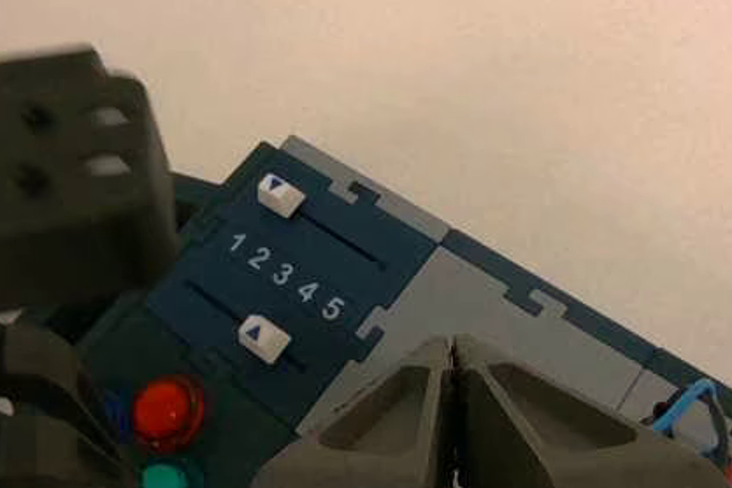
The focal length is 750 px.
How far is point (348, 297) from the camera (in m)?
0.320
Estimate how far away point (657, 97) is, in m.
0.441
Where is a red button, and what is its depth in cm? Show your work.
Position in the image: (169, 413)
Endpoints: (168, 378), (168, 452)
Apparent size = 452 - 378 = 74 px
True size ~ 3.0 cm
Distance = focal length * true size / apparent size = 750 * 3.0 / 74 = 30.4 cm
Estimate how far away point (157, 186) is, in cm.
15.4
